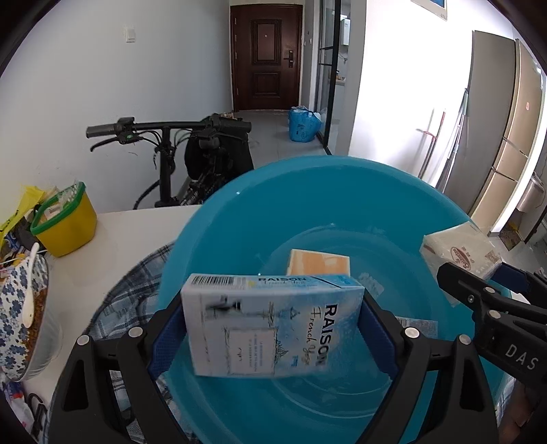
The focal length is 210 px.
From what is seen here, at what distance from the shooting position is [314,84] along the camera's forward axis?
2377 millimetres

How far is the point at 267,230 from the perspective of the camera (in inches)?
9.36

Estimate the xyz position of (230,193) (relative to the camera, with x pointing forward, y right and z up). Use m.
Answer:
(0.202, -0.042, 0.037)

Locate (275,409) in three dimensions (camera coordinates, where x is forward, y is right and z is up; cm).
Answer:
(12.4, 0.2, -14.4)

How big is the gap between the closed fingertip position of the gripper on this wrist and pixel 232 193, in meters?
0.11

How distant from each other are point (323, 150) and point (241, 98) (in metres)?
2.21

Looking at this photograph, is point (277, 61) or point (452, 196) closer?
point (452, 196)

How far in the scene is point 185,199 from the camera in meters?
0.79

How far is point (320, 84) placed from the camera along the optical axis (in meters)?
2.20

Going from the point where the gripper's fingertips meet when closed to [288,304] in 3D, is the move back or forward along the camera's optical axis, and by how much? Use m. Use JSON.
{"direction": "back", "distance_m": 0.040}

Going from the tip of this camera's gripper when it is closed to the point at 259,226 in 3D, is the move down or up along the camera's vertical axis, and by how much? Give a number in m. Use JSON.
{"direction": "up", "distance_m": 0.039}

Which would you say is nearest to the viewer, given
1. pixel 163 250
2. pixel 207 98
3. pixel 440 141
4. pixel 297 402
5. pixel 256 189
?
pixel 297 402

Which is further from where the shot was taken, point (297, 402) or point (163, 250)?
point (163, 250)

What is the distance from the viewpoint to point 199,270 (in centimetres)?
15.5

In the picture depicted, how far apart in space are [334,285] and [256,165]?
197.9cm

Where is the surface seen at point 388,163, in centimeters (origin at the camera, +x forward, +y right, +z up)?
(135.7, 87.4, 50.5)

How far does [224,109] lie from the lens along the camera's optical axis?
2.79 meters

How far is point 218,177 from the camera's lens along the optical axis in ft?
3.29

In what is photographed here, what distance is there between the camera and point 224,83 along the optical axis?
8.503 feet

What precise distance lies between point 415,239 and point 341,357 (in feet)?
0.72

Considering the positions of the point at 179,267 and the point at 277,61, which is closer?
the point at 179,267

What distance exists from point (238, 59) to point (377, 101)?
3.03 meters

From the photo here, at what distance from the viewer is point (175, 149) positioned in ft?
1.63

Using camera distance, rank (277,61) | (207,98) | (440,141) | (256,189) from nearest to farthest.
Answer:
(256,189) < (440,141) < (207,98) < (277,61)

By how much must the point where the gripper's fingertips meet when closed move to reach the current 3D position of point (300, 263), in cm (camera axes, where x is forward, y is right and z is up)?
(5.8, 2.5, 0.5)

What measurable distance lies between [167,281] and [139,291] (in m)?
0.11

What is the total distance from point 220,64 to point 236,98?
1.11 meters
